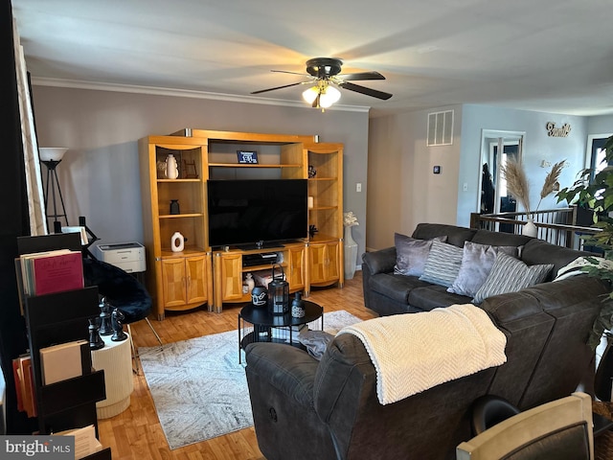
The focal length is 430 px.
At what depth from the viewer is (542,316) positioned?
1.77 m

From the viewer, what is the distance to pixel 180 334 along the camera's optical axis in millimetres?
4020

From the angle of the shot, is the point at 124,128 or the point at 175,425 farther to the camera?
the point at 124,128

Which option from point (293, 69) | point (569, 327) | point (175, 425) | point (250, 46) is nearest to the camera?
point (569, 327)

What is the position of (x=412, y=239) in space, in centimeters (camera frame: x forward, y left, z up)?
(441, -109, -9)

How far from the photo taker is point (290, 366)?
1.86 meters

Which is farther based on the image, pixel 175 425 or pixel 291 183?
pixel 291 183

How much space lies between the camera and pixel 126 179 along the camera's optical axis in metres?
4.63

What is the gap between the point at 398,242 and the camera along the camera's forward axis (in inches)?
172

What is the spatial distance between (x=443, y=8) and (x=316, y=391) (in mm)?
2084

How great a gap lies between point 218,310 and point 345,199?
242 centimetres

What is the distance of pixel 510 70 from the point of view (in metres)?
3.82

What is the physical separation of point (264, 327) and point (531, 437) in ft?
7.69

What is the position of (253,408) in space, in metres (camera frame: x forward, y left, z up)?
(2.17, 0.27, -0.90)

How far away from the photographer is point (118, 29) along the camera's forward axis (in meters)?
2.69

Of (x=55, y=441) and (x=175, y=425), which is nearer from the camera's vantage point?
(x=55, y=441)

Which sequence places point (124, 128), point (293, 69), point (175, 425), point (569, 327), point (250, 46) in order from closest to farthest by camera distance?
point (569, 327) → point (175, 425) → point (250, 46) → point (293, 69) → point (124, 128)

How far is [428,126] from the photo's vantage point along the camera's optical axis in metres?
6.20

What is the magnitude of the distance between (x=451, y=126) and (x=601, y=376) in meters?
4.24

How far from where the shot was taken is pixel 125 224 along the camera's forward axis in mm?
4672

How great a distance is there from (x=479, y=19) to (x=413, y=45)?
23.2 inches

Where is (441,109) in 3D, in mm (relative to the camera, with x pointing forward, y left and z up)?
(5984, -1876, 1676)

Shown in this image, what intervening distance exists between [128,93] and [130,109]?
167mm
